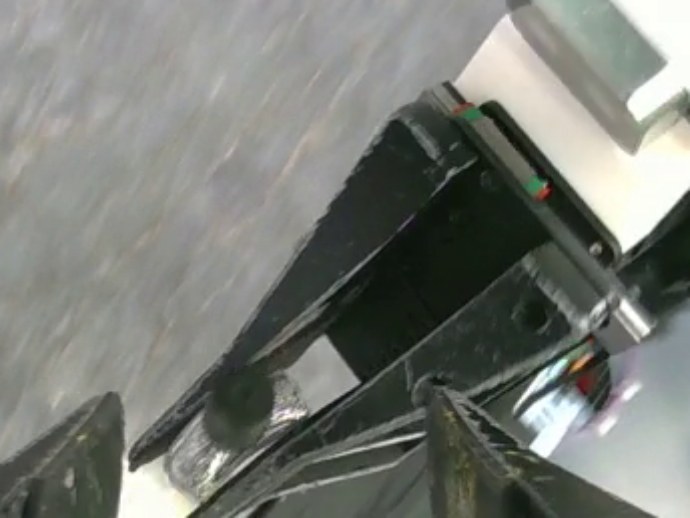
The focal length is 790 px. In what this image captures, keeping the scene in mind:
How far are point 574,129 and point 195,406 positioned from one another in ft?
0.384

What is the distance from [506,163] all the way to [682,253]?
0.127m

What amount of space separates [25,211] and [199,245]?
0.350 ft

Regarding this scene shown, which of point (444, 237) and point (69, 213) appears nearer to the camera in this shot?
point (444, 237)

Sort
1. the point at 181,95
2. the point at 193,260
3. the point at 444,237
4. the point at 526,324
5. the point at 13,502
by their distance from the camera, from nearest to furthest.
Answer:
the point at 13,502 < the point at 526,324 < the point at 444,237 < the point at 193,260 < the point at 181,95

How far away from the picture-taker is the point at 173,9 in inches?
21.13

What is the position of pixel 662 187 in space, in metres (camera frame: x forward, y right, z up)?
(0.185, 0.072, 0.016)

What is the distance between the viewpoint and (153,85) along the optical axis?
511 millimetres

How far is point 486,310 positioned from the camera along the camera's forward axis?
0.186 meters

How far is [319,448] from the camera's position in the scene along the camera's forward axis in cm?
20.1

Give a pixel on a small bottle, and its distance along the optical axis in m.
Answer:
(235, 408), 0.194 m

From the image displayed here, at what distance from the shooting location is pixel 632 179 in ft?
0.612

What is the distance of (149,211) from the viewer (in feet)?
1.578

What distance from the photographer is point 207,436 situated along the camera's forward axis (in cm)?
19.4

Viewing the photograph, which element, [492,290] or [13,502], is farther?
[492,290]

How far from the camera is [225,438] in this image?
19.2cm

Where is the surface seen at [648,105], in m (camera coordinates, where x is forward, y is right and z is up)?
(0.144, 0.053, 0.027)

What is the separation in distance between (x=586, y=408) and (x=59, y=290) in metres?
0.401
